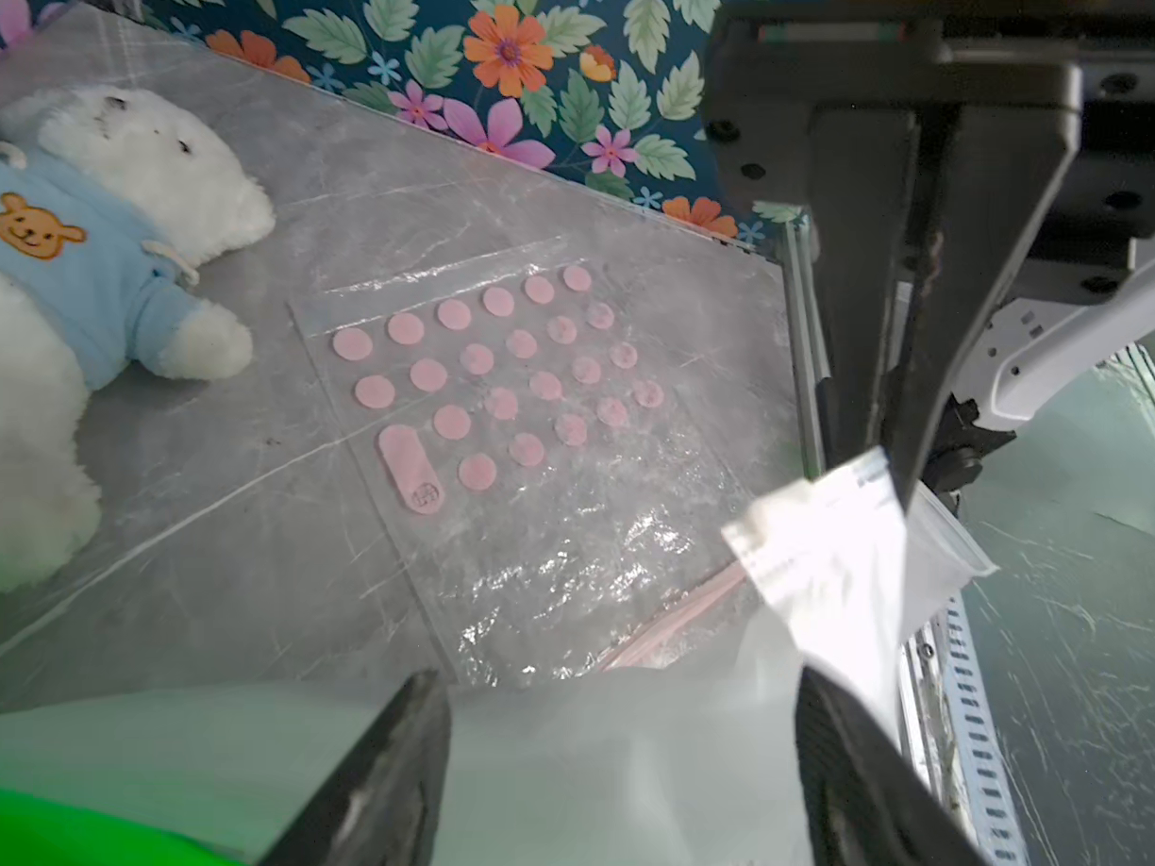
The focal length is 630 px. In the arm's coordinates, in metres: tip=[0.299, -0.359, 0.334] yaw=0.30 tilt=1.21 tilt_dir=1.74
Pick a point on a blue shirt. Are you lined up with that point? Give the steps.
Blue shirt: at (92, 269)
Spot straight below the gripper: (441, 863)
Error right in the image ≈ -0.242 m
Error up in the image ≈ 0.234 m
Image right, in the arm's axes = (cos(yaw), sin(yaw)) = (cos(0.30), sin(0.30)) = (0.955, 0.296)
Image up, in the arm's axes = (-sin(yaw), cos(yaw)) = (-0.296, 0.955)
Move = error right × image right + error up × image up = -0.242 × (0.955, 0.296) + 0.234 × (-0.296, 0.955) = (-0.300, 0.152) m
New position = tip + move = (0.299, -0.359) + (-0.300, 0.152) = (-0.001, -0.207) m
Length of the move = √((-0.300)² + 0.152²) = 0.336 m
Lined up (within 0.02 m)? 0.336 ≥ 0.02, so no
